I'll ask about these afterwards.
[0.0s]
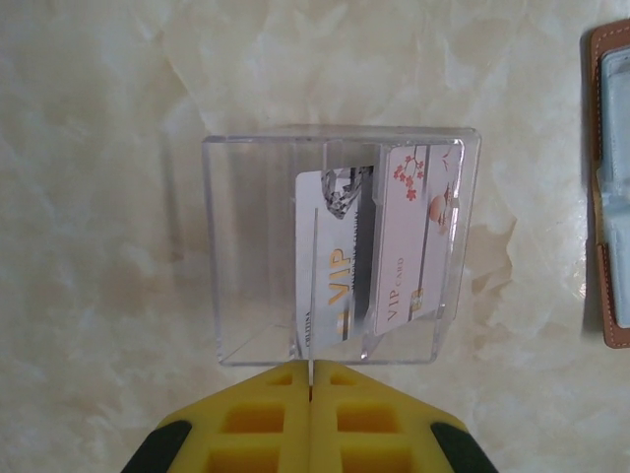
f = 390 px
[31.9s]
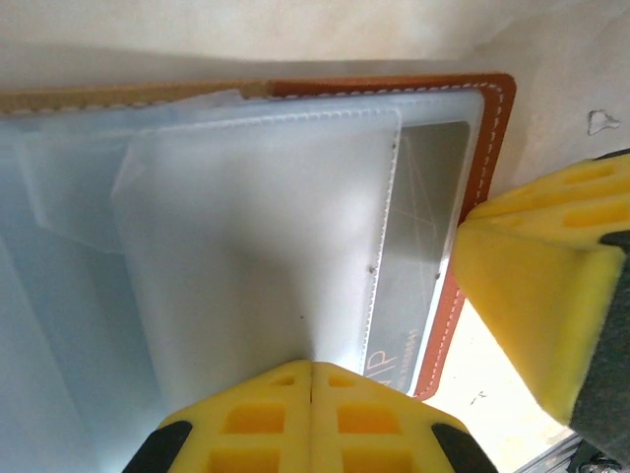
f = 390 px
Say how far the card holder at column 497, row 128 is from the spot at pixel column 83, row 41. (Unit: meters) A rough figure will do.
0.08 metres.
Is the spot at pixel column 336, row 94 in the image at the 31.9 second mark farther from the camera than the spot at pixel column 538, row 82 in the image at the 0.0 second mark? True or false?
False.
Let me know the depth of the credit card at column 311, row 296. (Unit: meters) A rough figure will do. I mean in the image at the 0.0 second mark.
0.17 metres.
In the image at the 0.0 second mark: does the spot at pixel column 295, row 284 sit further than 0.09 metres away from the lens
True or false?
True.
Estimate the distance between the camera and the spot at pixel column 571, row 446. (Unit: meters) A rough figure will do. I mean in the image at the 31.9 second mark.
0.26 metres.
